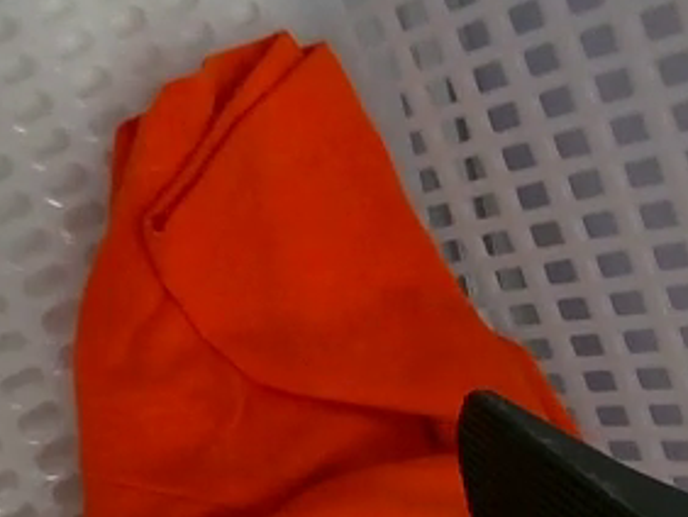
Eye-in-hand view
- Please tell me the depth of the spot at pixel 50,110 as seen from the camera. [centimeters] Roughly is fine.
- Looks like 23 centimeters.
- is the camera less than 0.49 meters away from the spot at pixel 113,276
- Yes
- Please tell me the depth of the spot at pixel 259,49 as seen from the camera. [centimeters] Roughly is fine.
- 25 centimeters from the camera.
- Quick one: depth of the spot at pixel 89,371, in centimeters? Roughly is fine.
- Depth: 22 centimeters.
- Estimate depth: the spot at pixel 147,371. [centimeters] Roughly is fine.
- The camera is 22 centimeters from the spot at pixel 147,371.
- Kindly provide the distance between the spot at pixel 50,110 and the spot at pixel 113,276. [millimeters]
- I get 46 millimeters.
